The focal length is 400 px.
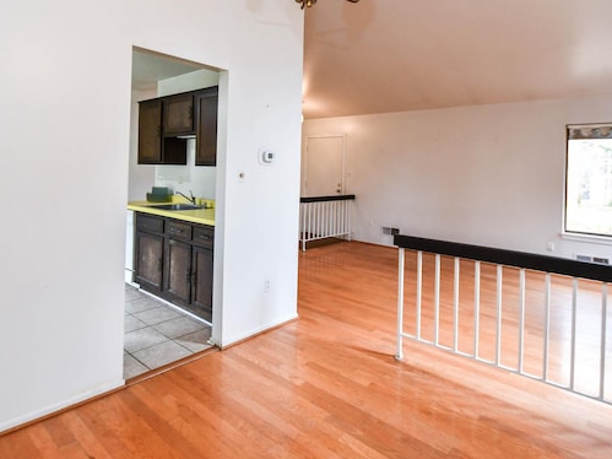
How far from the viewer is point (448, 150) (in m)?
6.84

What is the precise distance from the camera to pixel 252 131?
3.07 m

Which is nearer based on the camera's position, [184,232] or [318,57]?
[184,232]

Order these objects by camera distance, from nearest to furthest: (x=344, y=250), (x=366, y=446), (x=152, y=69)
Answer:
(x=366, y=446) → (x=152, y=69) → (x=344, y=250)

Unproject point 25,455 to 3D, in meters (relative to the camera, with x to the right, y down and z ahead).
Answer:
(-1.29, 1.04, 1.78)

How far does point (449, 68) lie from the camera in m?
5.51

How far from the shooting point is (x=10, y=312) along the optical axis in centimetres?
193

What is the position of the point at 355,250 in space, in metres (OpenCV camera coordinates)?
(0.86, 0.38, 7.15)

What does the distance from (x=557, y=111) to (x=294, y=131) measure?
4369 mm

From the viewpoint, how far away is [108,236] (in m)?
2.28

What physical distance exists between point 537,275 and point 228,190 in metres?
4.63

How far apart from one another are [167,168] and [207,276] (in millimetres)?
2172

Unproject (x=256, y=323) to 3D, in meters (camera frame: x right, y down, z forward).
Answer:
(-0.41, 0.77, 3.27)

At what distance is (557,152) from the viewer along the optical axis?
19.0 feet

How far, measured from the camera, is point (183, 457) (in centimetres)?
182

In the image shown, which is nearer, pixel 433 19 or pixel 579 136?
pixel 433 19

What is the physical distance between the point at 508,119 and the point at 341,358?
504 cm

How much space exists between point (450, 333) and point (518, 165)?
380cm

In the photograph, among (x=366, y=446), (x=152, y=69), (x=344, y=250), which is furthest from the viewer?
(x=344, y=250)

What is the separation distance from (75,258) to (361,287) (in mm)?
3337

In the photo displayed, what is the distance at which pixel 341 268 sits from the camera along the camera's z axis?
5819 millimetres

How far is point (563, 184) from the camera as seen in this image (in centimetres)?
575

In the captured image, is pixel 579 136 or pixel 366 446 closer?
pixel 366 446
